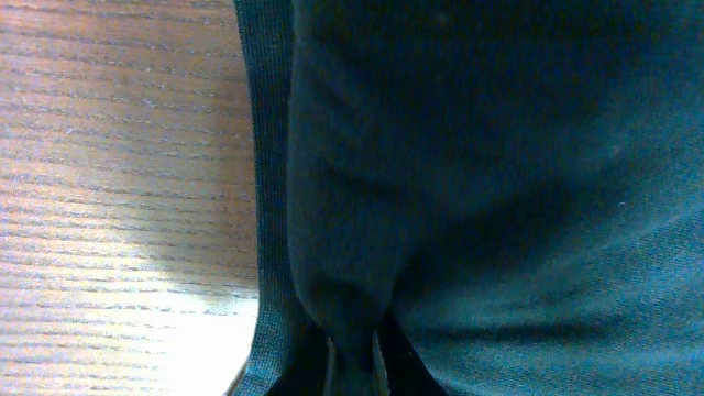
Input: From this vantage point, how far off is pixel (483,272)? Tell me briefly.
Output: The z-distance from the camera to pixel (483,272) is 0.097 m.
Input: From this vantage point, how far off is pixel (310,57)? Tell me briefly.
Output: The z-distance from the camera to pixel (310,57) is 0.078 m.
Input: From this vantage point, how far off is pixel (94,138)? Tell me briefly.
Output: The z-distance from the camera to pixel (94,138) is 0.084 m.
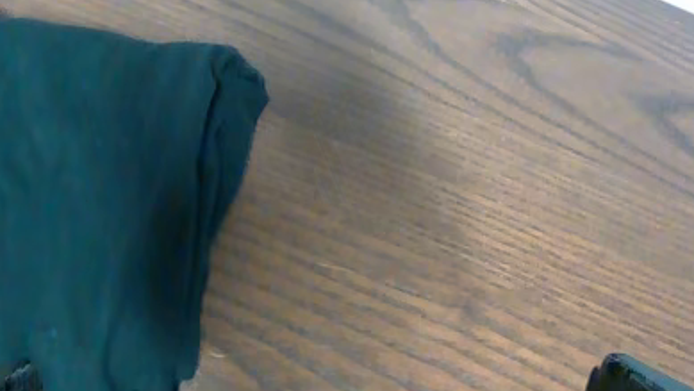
Input: From this vantage point, how far off is pixel (320,141)? Tell me briefly.
Output: The z-distance from the camera to pixel (320,141) is 0.328 m.
Input: From this vantage point, how far off is pixel (528,166)? Tell me briefly.
Output: The z-distance from the camera to pixel (528,166) is 0.359 m.
Input: From this vantage point, how far off is pixel (268,143)? Tell me briefly.
Output: The z-distance from the camera to pixel (268,143) is 0.319 m.
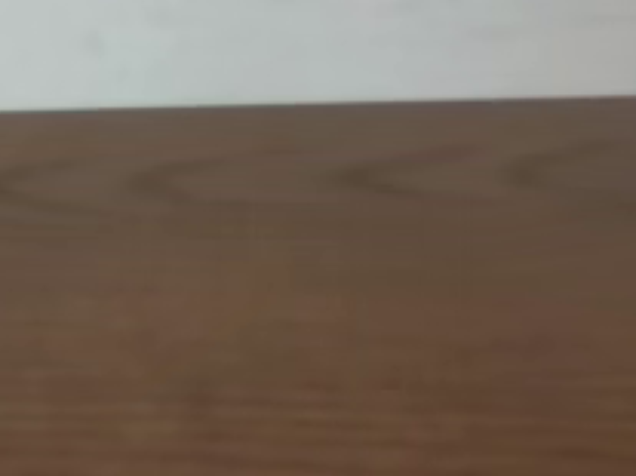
Input: From this vantage point, how far off is pixel (293,370)? Tell me briefly.
Output: The z-distance from the camera to pixel (293,370) is 0.400 m.
Input: From this vantage point, how far off is pixel (62,72)? Tell me briefly.
Output: The z-distance from the camera to pixel (62,72) is 0.582 m.
Input: From this vantage point, how far off is pixel (443,357)? Tell me briefly.
Output: The z-distance from the camera to pixel (443,357) is 0.418 m.
